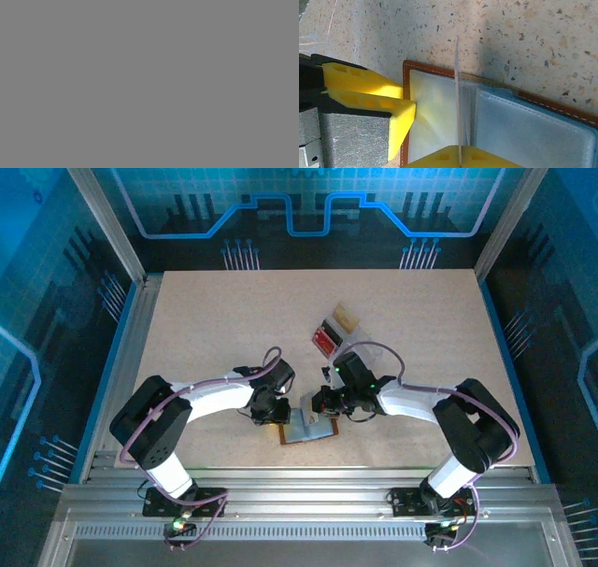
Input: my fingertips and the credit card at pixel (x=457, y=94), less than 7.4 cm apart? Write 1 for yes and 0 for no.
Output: 1
